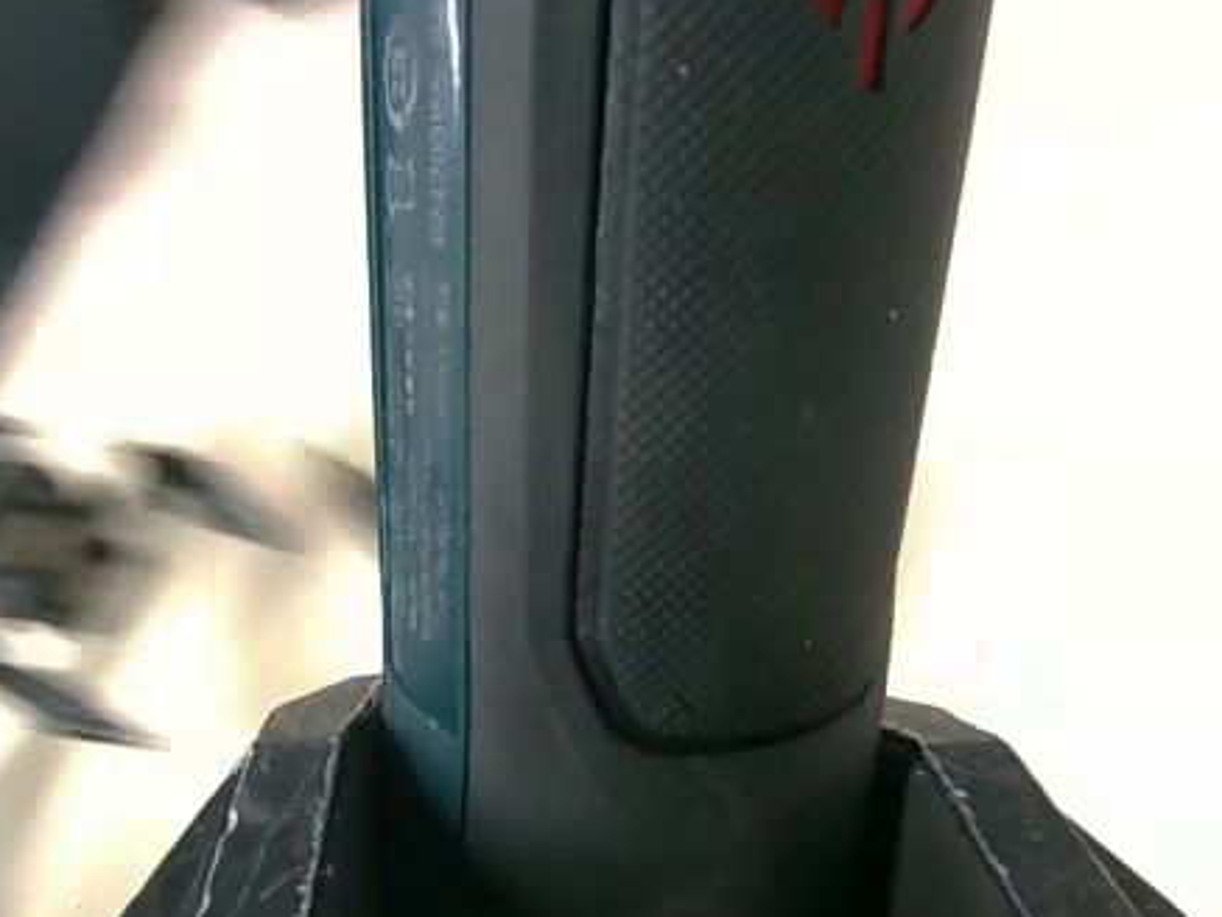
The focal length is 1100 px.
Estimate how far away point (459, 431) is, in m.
0.06
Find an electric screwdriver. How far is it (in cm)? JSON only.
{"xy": [669, 149], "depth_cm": 5.6}
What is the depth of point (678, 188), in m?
0.06
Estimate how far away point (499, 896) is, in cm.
7.2
